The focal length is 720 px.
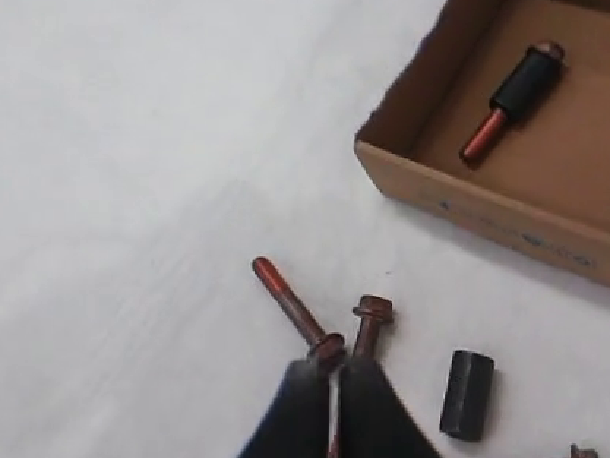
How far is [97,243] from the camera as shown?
0.41 metres

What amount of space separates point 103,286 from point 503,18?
0.26m

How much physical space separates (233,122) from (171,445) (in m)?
0.18

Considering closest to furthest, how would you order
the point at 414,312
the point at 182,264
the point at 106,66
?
the point at 414,312, the point at 182,264, the point at 106,66

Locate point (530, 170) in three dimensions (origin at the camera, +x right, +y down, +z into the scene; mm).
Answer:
(106, -28, 332)

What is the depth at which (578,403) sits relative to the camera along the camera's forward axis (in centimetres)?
29.1

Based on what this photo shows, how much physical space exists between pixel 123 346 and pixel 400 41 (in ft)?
0.72

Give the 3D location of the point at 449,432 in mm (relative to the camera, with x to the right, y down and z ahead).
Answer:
(58, 81, 290)

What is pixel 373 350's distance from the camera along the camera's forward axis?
326mm

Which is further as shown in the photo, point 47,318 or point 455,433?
point 47,318

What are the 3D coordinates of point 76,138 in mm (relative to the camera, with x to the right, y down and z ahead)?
(-142, -57, 450)

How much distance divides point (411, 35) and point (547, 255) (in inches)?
5.94

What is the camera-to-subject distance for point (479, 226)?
1.044 ft

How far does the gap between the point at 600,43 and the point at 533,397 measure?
17.4 centimetres

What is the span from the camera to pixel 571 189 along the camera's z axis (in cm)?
32.2

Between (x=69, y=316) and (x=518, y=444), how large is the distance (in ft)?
0.80

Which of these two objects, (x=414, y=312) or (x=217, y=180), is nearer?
(x=414, y=312)

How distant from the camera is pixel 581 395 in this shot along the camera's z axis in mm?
292

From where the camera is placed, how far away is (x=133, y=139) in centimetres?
43.2

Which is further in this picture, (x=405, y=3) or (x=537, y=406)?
(x=405, y=3)

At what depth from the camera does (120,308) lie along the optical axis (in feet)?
1.28

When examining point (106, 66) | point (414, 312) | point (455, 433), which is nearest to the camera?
point (455, 433)

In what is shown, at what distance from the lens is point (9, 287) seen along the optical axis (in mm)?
424
